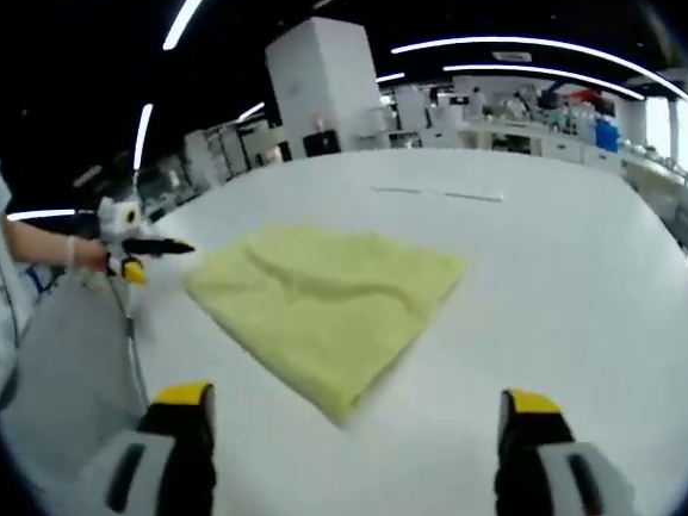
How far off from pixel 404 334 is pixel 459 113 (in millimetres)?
2641

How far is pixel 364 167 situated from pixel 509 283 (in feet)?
2.380

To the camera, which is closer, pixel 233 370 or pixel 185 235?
pixel 233 370

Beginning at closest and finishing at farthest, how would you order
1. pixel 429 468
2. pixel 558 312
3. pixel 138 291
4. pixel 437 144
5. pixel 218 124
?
1. pixel 429 468
2. pixel 558 312
3. pixel 138 291
4. pixel 437 144
5. pixel 218 124

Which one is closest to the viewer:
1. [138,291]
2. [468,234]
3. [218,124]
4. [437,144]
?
[468,234]

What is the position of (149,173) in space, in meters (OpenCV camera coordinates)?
(-4.341, -1.970, 4.126)

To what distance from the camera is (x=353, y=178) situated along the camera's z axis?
2.347 feet

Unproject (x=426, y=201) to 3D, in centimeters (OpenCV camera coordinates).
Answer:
(15.1, -10.5, 43.9)

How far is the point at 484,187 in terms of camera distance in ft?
1.502

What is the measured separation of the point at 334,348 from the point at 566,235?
350 millimetres

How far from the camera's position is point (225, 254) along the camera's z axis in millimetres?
435

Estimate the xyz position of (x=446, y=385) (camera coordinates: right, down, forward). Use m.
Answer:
(0.070, 0.087, 0.146)

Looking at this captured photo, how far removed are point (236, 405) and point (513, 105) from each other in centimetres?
615.6

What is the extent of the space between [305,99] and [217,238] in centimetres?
286.0

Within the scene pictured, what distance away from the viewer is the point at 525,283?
20.7cm

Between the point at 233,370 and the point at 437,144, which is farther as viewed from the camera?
the point at 437,144

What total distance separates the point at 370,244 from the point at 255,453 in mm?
273

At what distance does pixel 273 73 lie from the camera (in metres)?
2.659

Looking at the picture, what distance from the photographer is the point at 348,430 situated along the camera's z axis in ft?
0.441

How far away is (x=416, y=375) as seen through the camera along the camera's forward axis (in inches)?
6.28

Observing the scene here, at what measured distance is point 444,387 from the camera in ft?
0.476

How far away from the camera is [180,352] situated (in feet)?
0.758

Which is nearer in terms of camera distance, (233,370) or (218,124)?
(233,370)
